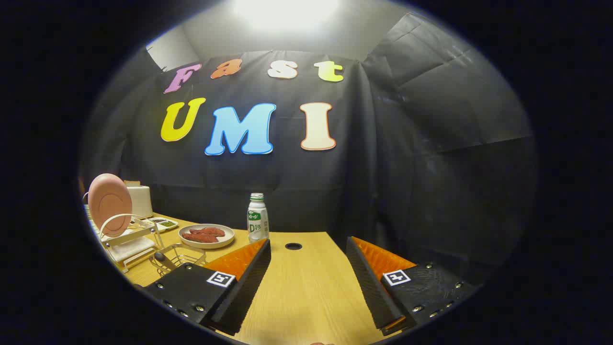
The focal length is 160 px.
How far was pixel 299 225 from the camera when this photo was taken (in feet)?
2.102

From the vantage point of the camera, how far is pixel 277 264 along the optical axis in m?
0.282

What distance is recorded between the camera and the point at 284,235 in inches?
18.92

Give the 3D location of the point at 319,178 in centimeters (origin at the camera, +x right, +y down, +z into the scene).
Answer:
(3.5, 0.0, 67.6)

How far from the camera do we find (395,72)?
51.2 cm

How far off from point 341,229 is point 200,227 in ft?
1.950

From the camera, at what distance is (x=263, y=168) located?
0.655 meters

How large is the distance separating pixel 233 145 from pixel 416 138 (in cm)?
77.0

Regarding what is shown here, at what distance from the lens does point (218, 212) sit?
0.587 meters

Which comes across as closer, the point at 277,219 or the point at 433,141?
the point at 433,141

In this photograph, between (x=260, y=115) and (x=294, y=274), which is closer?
(x=294, y=274)

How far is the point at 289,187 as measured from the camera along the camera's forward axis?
2.162 feet

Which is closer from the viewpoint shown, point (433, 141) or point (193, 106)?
point (433, 141)

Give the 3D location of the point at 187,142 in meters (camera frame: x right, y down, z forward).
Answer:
(-0.634, -0.212, 0.592)

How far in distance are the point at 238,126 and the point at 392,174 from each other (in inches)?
28.81

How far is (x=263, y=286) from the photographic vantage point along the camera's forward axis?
0.642 ft

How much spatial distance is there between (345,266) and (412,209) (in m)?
0.355

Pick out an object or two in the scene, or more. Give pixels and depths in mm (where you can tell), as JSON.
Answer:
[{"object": "green cap", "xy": [257, 196], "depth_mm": 393}, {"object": "white boxy appliance", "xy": [141, 200]}, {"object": "small white tray", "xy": [164, 224]}, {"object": "spoon", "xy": [159, 257]}, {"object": "pink plate", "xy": [109, 198]}, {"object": "white dish rack", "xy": [128, 242]}]
